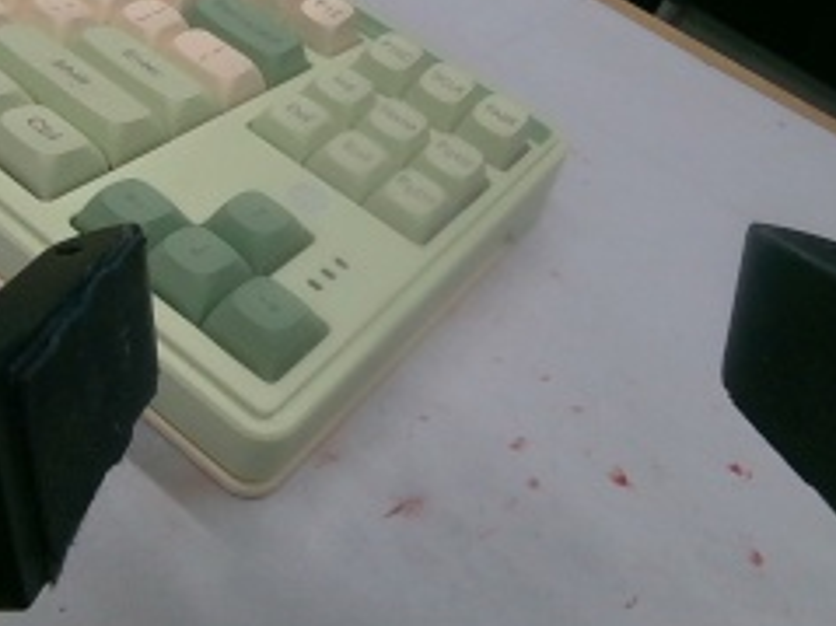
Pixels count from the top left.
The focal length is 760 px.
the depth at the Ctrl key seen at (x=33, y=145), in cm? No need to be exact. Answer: approx. 16cm
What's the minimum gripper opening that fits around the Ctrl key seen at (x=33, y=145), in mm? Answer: approx. 23mm
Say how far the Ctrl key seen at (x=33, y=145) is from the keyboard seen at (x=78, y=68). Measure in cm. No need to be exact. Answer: approx. 3cm
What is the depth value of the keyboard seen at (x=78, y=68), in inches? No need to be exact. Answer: approx. 7in
